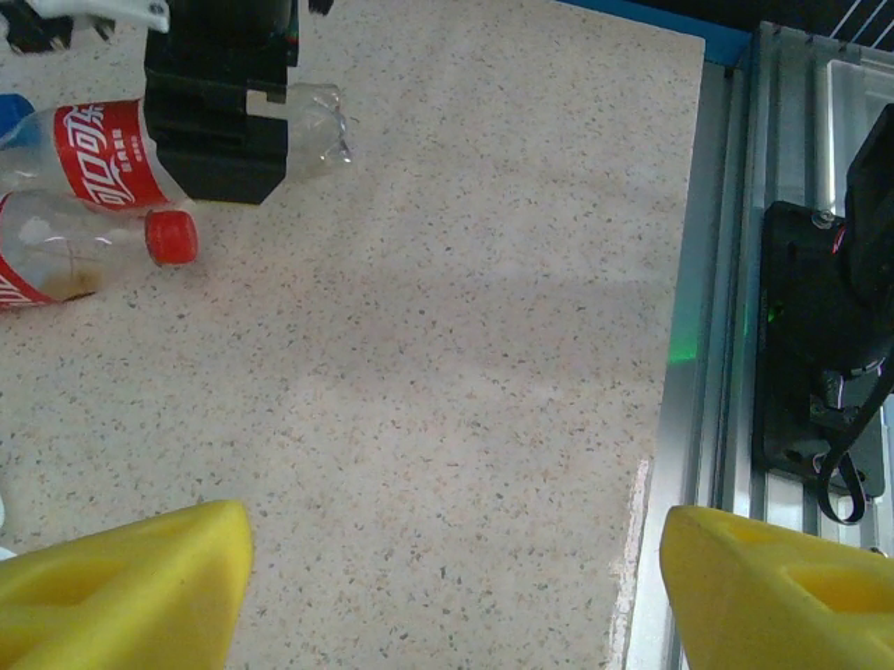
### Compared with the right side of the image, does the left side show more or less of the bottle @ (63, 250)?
more

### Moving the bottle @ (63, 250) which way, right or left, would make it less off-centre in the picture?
right

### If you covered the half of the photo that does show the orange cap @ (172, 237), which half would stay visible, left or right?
right

